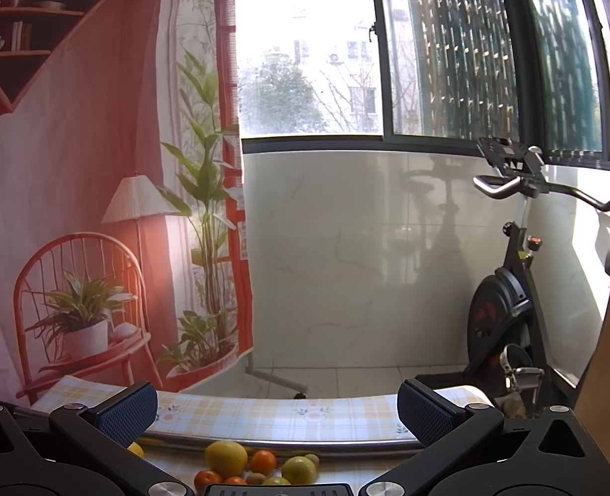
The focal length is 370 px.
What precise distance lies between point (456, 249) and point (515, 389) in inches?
34.22

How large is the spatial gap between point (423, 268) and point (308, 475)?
50.07 inches

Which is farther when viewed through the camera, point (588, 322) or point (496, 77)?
point (496, 77)

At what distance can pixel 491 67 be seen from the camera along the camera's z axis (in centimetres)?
154.7

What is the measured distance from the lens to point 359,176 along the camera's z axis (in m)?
1.496

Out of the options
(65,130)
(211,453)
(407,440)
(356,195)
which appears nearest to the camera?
(211,453)

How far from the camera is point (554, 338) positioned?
114.2 cm

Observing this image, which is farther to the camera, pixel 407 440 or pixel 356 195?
pixel 356 195

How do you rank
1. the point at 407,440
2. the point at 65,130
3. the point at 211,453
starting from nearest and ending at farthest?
the point at 211,453 → the point at 407,440 → the point at 65,130

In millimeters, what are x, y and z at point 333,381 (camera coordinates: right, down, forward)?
(128, 580, 1545)

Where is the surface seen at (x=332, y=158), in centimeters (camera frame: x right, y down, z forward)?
(11.4, -36.7, 148.4)

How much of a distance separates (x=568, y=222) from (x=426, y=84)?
89.8 cm

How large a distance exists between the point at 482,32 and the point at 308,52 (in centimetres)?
91.8

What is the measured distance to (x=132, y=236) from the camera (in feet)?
3.143

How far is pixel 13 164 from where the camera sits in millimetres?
635

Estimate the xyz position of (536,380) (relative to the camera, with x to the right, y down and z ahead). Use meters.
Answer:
(0.610, 0.317, 0.776)

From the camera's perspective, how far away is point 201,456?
48.8cm

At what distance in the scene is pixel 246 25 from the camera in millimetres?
1475

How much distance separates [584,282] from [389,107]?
1.071 meters

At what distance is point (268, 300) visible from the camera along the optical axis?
5.172 ft

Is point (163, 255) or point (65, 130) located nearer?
point (65, 130)

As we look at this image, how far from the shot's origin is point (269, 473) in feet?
1.478

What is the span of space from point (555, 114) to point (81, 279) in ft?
6.335
